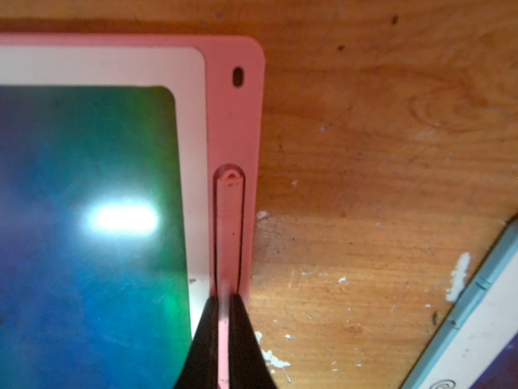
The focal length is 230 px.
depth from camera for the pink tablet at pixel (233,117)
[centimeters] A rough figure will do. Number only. 7
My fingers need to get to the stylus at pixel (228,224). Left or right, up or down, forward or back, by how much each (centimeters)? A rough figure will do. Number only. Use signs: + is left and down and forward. [0, -4, 0]
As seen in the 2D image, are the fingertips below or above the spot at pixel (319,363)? above
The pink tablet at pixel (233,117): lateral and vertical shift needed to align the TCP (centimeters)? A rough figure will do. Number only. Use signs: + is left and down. [0, -7]
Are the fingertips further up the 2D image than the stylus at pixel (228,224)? no
